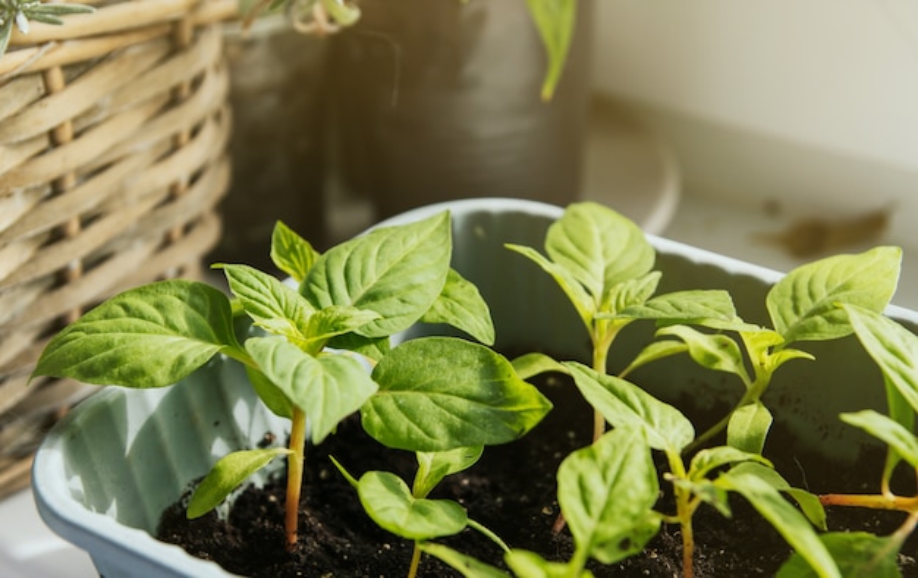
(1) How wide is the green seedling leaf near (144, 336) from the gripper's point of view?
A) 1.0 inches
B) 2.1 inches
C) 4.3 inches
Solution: A) 1.0 inches
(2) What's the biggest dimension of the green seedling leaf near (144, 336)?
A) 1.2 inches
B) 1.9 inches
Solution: B) 1.9 inches
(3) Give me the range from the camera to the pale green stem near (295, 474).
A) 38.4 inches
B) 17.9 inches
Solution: B) 17.9 inches
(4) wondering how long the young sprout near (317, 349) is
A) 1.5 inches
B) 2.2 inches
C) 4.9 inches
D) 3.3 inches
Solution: C) 4.9 inches
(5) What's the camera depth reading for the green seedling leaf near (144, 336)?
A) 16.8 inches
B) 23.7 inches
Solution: A) 16.8 inches
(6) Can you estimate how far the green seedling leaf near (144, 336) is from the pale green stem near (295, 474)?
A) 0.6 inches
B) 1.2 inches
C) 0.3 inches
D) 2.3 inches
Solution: D) 2.3 inches
